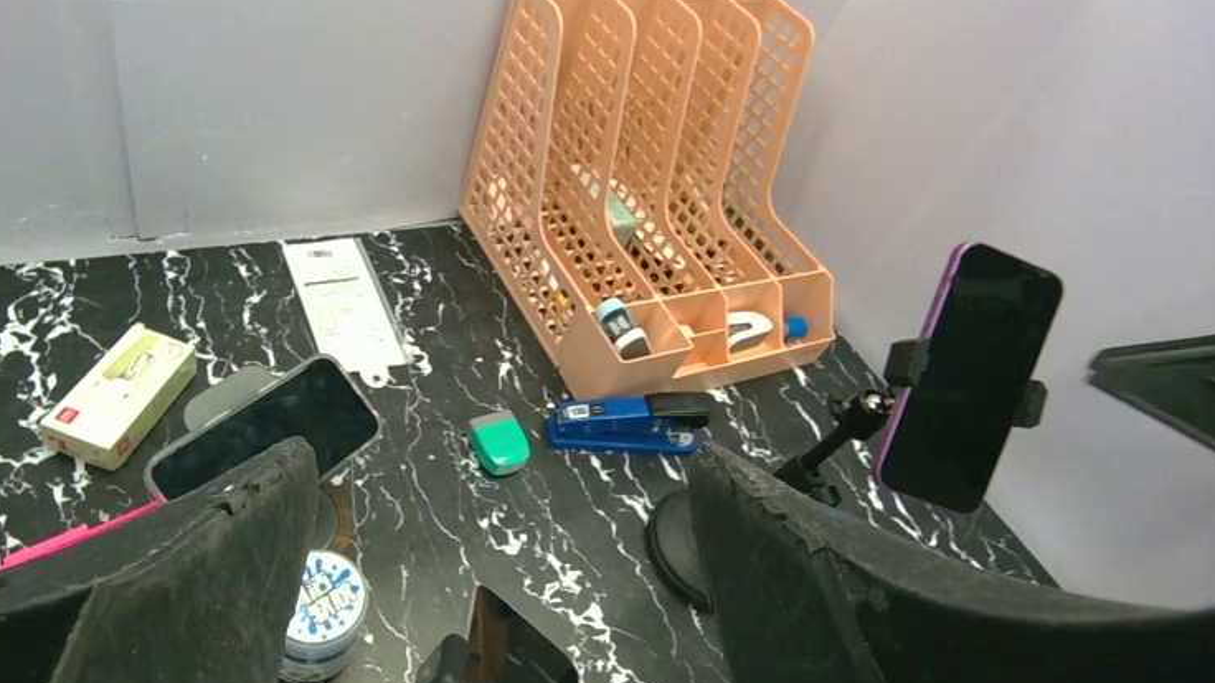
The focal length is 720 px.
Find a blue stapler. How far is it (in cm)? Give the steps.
Pixel: (644, 424)
Opposite edges: (547, 423), (707, 423)
Size in the image = 707 - 547 = 160 px
Physical size: about 14.7 cm
Distance from the camera = focal length * physical size / size in the image = 720 * 14.7 / 160 = 66.2 cm
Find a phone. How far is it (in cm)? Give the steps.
Pixel: (994, 309)
Opposite edges: (922, 499), (1013, 258)
Size in the image = sqrt((1013 - 922)^2 + (499 - 258)^2) = 258 px
Physical size: about 14.2 cm
Distance from the camera = focal length * physical size / size in the image = 720 * 14.2 / 258 = 39.6 cm
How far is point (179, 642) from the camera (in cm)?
8.8
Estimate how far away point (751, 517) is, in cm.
11.1
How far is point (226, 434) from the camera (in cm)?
45.6
